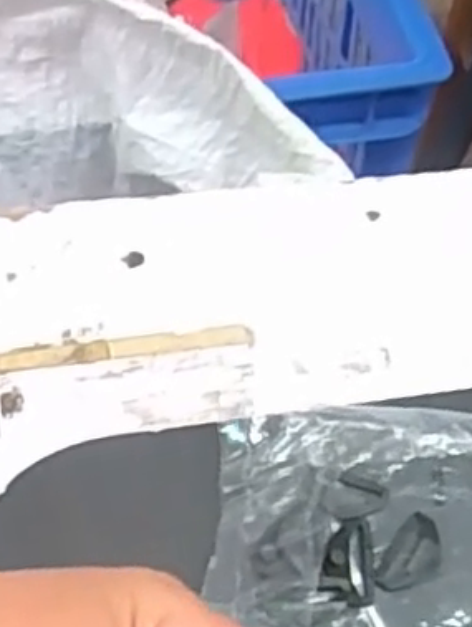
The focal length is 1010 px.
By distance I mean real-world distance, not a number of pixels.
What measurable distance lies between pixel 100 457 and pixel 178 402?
3.6 centimetres

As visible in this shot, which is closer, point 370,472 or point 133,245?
point 370,472

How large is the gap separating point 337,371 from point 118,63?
0.324m

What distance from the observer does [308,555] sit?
1.136ft

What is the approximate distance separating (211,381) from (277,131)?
255mm

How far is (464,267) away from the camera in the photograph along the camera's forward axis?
1.401 feet

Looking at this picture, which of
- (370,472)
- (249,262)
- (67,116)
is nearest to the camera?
(370,472)

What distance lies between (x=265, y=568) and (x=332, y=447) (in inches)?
2.08

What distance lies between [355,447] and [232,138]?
326mm

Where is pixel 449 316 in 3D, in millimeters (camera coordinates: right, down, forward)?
(88, 2, 413)

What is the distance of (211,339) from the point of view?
397 millimetres

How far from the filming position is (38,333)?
1.295 ft

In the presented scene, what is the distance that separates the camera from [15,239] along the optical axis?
16.51 inches

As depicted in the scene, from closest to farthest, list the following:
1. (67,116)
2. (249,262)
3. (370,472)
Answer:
(370,472), (249,262), (67,116)

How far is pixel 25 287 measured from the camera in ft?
1.342

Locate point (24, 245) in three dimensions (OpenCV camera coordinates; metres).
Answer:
(-0.087, -0.028, 0.418)

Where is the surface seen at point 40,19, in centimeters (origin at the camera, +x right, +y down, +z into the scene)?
(-11.9, -18.0, 62.3)

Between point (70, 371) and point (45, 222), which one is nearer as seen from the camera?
point (70, 371)

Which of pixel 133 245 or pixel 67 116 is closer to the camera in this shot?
pixel 133 245

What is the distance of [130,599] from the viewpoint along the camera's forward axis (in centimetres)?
25.4

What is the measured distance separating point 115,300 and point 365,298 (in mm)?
102

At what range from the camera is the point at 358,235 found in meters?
0.431

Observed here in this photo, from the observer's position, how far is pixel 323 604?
0.338m
